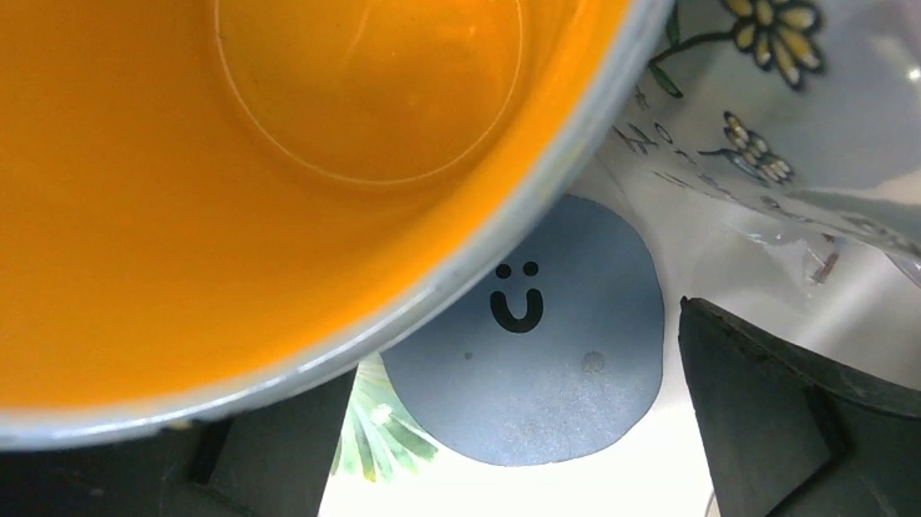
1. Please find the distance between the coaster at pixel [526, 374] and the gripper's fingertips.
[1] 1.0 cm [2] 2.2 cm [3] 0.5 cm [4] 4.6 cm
2
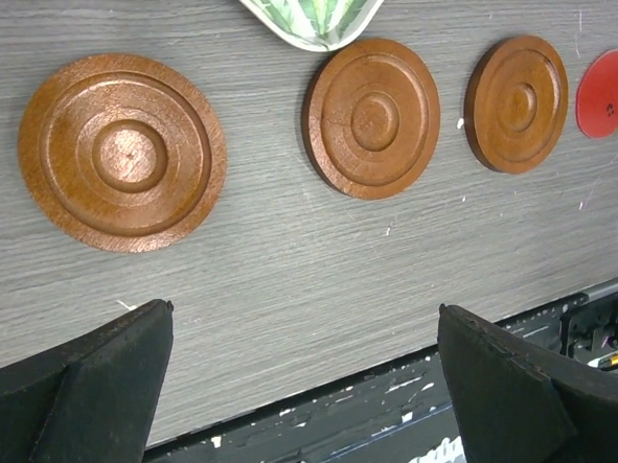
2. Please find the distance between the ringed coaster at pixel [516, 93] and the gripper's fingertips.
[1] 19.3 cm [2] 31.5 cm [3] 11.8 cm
2
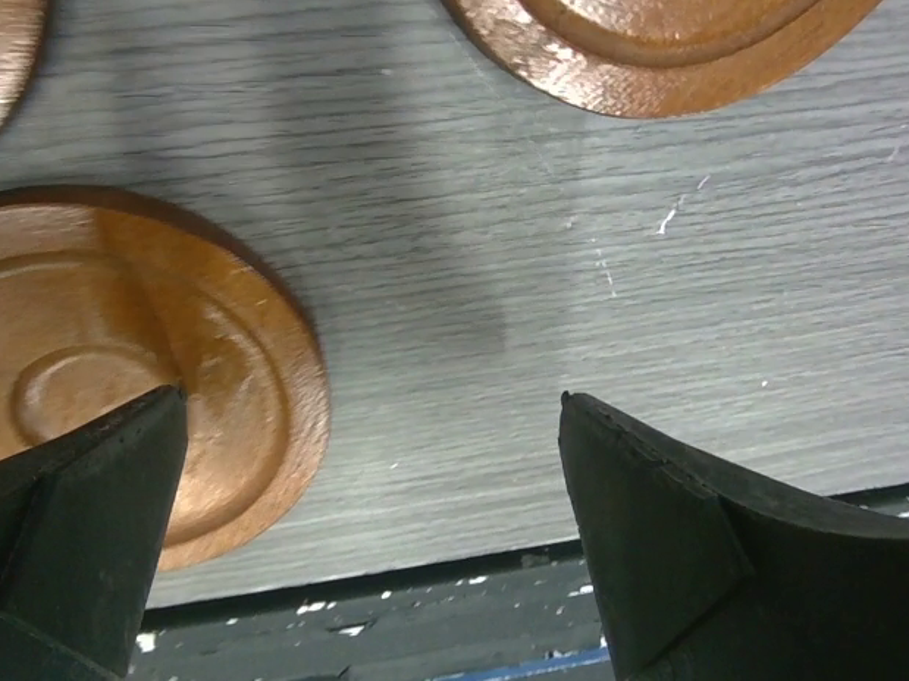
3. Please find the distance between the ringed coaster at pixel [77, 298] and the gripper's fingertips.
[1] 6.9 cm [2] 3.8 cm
1
